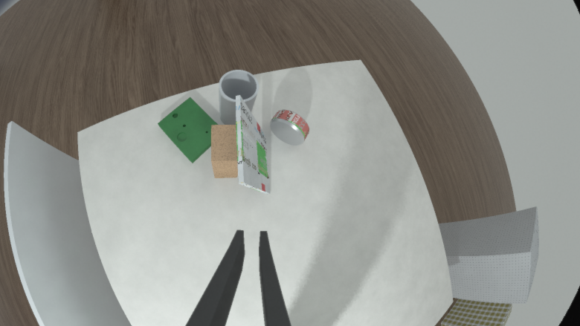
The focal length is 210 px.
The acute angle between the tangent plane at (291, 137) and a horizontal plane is 90°.
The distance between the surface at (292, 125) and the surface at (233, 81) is 15.1 centimeters.
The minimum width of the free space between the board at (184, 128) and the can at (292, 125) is 9.9 centimeters.
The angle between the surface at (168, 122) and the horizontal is 0°.
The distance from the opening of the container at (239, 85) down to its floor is 11.5 centimeters.
